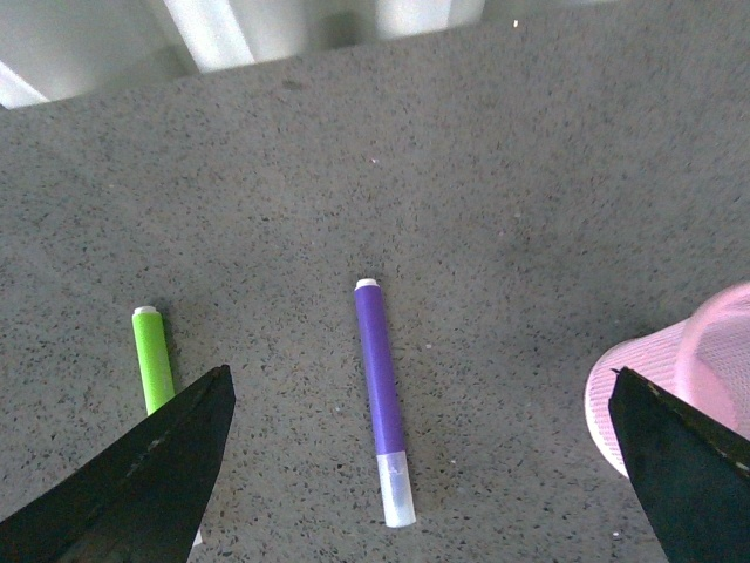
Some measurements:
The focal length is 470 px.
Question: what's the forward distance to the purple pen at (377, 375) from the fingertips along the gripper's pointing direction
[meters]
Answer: 0.122

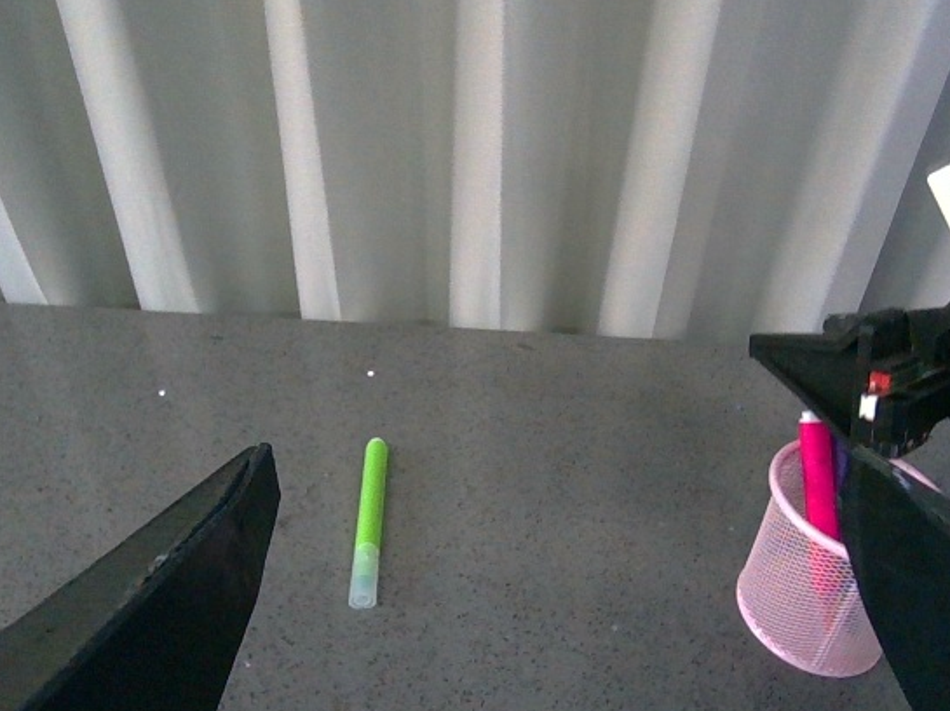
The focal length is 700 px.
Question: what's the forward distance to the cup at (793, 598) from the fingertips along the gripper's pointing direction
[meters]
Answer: 0.166

